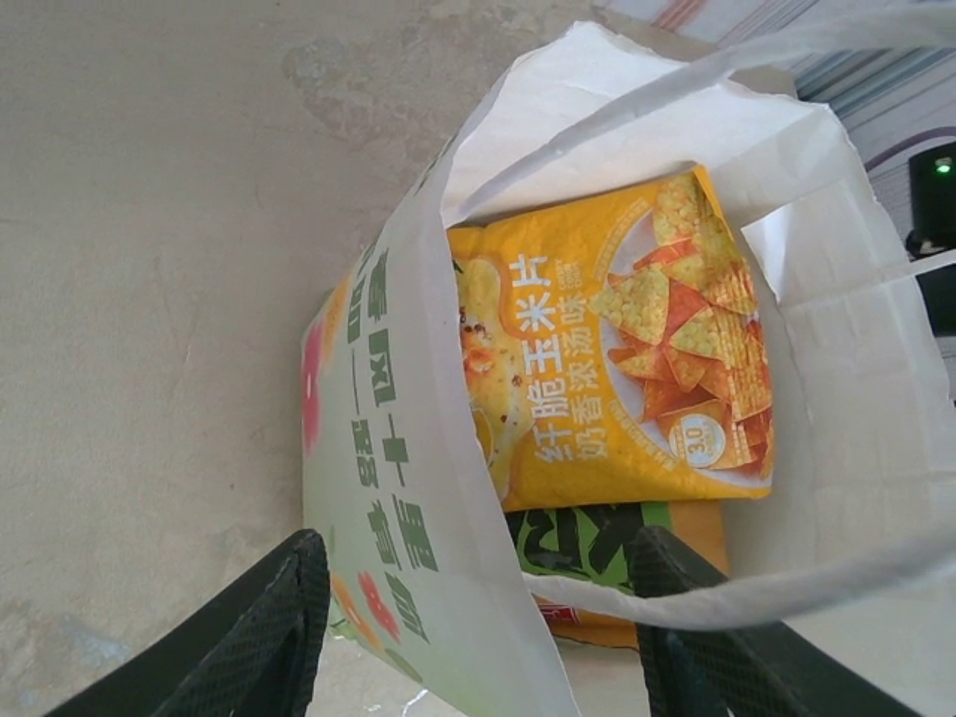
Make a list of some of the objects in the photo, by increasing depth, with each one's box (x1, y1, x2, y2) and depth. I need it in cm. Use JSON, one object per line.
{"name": "white paper bag", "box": [303, 7, 956, 717], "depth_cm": 15.5}
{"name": "yellow chip bag", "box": [448, 167, 772, 511], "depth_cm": 24.2}
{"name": "striped cloth", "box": [596, 0, 956, 236], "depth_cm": 71.0}

